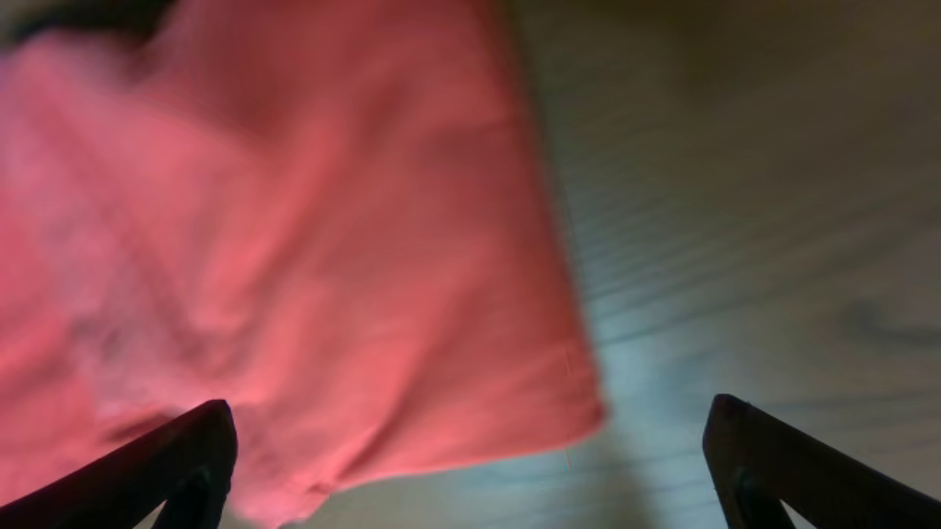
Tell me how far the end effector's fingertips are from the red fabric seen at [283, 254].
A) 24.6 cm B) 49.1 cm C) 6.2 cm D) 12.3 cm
D
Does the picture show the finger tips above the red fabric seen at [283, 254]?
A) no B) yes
A
